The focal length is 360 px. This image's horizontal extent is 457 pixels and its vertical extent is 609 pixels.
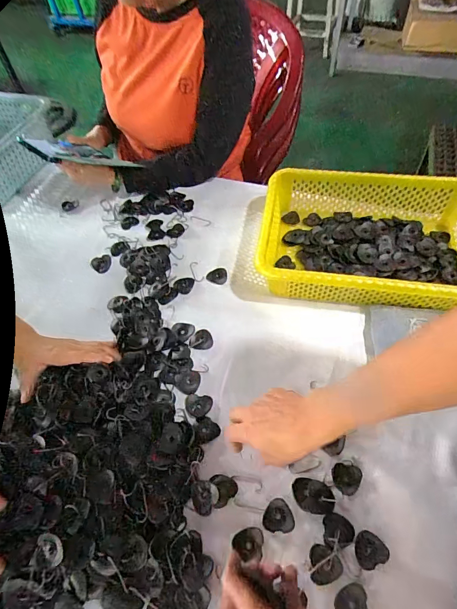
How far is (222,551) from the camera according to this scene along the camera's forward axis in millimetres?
409

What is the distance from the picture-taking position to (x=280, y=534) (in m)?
0.416

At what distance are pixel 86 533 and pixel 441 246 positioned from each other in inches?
26.55

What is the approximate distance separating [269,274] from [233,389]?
0.175m

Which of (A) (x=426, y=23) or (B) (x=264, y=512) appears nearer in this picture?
(B) (x=264, y=512)

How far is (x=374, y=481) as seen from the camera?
1.448 feet

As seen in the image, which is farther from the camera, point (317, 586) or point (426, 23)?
point (426, 23)

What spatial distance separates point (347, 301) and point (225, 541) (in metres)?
0.372

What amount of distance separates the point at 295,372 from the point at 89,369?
0.293 m

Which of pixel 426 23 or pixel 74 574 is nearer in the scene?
pixel 74 574

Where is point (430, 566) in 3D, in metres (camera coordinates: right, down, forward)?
(0.211, 0.274, 0.381)

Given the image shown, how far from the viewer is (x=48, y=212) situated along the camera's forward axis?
0.766m

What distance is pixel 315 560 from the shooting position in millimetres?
399

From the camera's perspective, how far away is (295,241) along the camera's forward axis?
0.667 meters

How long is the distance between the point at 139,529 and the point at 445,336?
37.8 cm

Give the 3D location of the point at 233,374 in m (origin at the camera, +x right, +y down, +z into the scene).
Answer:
(0.007, 0.102, 0.535)

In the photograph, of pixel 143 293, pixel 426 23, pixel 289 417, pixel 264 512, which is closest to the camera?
pixel 289 417

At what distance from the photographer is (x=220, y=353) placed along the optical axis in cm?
55.5

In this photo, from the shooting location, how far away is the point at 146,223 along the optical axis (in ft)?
2.409

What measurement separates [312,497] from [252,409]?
143 mm

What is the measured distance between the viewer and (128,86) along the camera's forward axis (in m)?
0.785

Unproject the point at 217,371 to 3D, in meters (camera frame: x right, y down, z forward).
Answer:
(-0.016, 0.098, 0.538)

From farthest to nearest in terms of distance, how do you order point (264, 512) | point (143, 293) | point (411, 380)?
point (143, 293) → point (264, 512) → point (411, 380)
